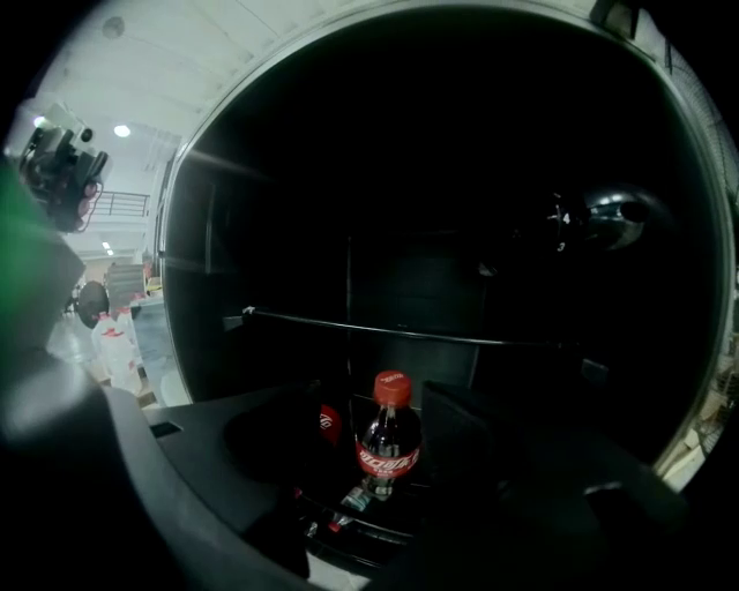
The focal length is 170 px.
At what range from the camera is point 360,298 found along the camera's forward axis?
0.363m

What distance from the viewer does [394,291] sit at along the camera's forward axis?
1.102 ft

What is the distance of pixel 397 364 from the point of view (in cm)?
35.6

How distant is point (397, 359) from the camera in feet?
1.165

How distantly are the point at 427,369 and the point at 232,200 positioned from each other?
409 millimetres

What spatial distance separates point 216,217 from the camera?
124mm

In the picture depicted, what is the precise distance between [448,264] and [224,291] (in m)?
0.325

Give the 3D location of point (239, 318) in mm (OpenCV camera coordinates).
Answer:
(-137, 22, 156)

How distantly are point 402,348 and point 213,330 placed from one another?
0.317 meters

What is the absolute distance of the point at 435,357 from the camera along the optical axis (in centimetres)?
32.9

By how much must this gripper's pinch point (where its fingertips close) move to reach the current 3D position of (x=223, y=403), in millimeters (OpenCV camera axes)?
(-49, -12, -58)

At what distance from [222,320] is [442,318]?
324mm

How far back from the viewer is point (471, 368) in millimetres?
306

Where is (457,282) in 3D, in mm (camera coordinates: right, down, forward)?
(154, -26, 292)

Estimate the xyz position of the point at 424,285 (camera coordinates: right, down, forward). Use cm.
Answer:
(9.8, -2.0, 31.4)

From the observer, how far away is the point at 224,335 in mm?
141

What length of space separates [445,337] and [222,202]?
0.221m

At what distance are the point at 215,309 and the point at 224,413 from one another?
135 mm

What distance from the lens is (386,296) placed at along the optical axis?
343 mm
